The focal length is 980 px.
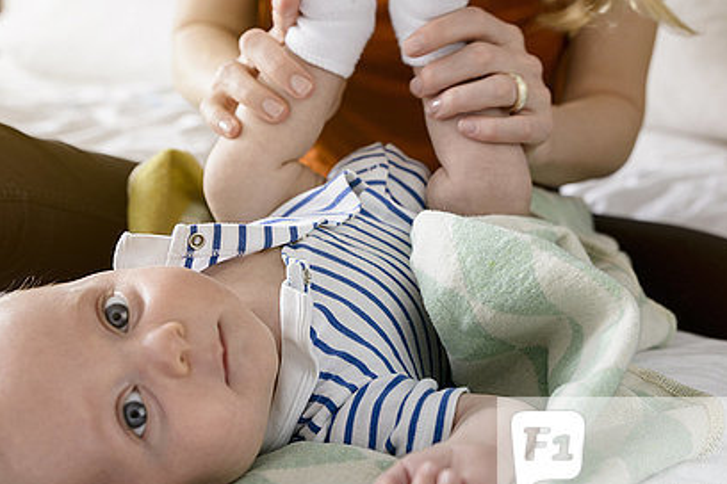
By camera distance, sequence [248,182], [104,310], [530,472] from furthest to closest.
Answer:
[248,182], [104,310], [530,472]

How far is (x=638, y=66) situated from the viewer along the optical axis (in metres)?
1.21

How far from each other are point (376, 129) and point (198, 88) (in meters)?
0.22

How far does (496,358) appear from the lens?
75 centimetres

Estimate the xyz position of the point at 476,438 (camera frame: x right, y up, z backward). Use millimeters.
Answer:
(67, -117, -578)

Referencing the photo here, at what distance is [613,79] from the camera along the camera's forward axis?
1198 mm

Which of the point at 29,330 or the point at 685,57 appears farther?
the point at 685,57

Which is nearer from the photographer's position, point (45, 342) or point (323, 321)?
point (45, 342)

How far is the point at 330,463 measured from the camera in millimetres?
605

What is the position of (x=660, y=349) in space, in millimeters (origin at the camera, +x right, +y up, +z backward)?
(268, -97, -876)

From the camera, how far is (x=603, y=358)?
626 mm

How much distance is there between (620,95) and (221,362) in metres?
0.73

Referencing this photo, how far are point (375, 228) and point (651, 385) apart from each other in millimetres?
298

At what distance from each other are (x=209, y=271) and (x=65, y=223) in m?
0.26

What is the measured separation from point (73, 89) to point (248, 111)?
4.83ft

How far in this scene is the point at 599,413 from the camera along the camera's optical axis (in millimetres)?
578

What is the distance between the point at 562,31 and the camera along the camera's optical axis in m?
1.20

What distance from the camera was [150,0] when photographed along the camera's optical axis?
244cm

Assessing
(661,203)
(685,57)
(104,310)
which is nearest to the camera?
(104,310)

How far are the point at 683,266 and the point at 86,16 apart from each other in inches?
71.3

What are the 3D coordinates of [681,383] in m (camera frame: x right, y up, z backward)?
(0.24, -0.11, -0.72)

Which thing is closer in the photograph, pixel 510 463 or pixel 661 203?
pixel 510 463

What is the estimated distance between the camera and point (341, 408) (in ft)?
2.24
